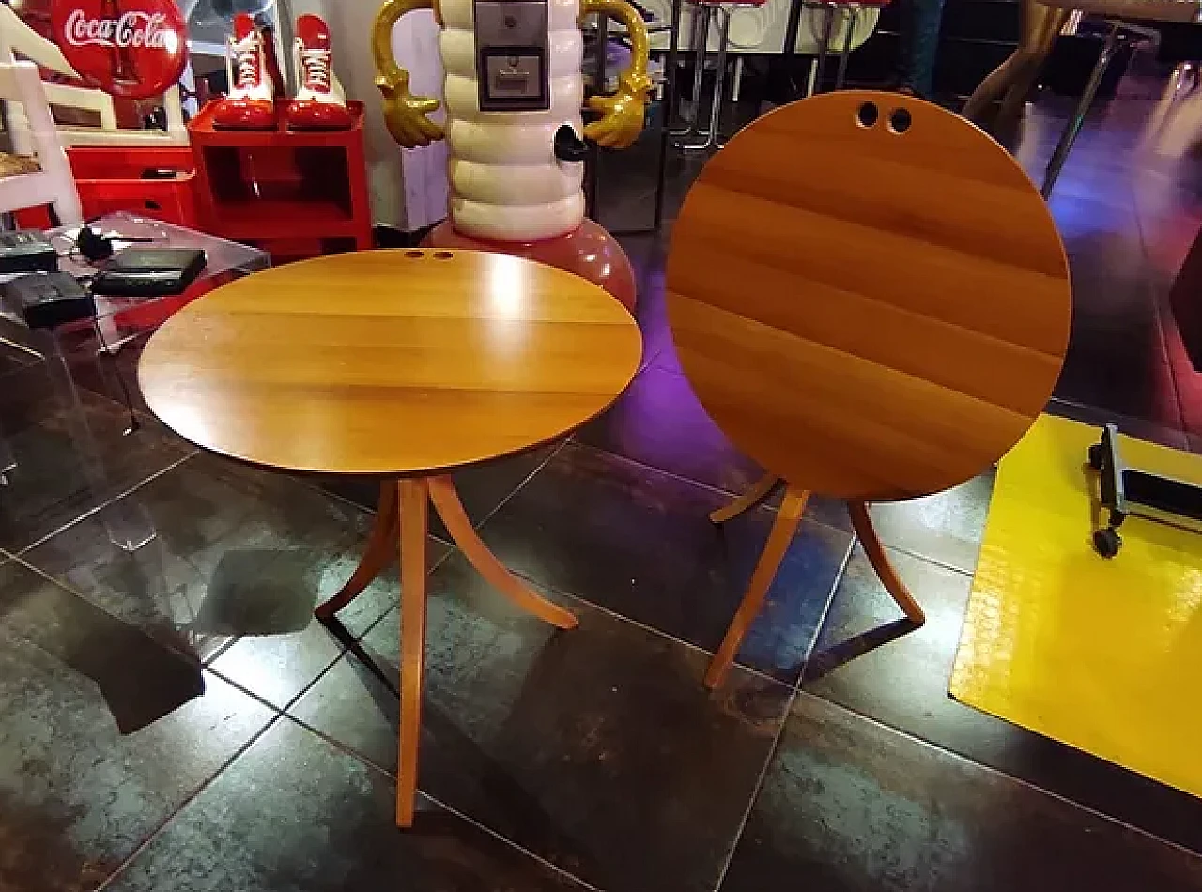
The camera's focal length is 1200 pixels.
The real-world width of the wooden tripod base at (412, 596) is close to 0.46 m.
The object referred to as the round wooden table at (864, 312) is roughly 0.80 m long.
The red and white sneaker at (316, 80) is at a depth of 2.60 m.
